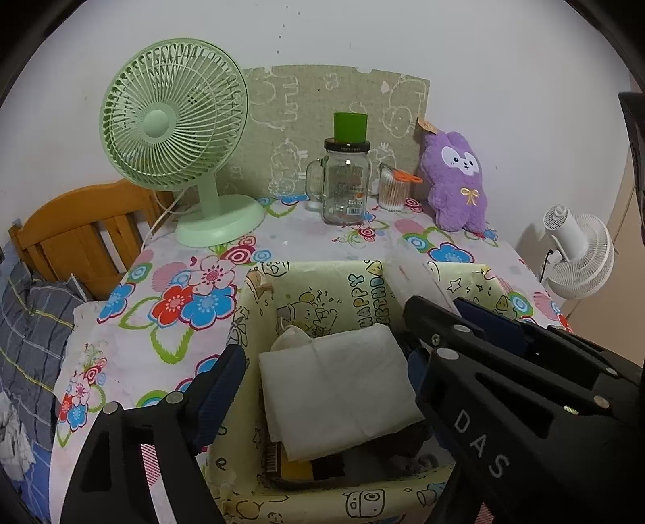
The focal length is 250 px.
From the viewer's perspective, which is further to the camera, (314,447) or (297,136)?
(297,136)

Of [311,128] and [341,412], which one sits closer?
[341,412]

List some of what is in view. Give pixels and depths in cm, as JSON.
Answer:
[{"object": "folded white cloth", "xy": [335, 383], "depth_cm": 13.4}, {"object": "green desk fan", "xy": [177, 133], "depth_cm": 21.3}, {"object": "green cup", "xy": [350, 127], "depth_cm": 31.5}]

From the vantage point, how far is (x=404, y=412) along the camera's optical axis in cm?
12.3

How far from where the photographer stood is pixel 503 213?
0.56 m

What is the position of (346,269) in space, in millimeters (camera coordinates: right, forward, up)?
(15, 174, 9)

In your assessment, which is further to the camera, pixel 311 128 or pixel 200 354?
pixel 311 128

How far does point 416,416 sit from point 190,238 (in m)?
0.40

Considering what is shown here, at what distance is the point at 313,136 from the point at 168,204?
35.1 centimetres

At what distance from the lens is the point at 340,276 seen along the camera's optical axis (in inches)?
6.92

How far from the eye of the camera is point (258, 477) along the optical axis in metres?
0.10

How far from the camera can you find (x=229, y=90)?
207 millimetres

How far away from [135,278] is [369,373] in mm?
366

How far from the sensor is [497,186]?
20.03 inches

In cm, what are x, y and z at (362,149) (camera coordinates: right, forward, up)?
(5.6, 33.2, 19.8)

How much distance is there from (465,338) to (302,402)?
0.309 ft

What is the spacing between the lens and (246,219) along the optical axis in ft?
1.31

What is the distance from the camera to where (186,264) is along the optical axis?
0.33 metres
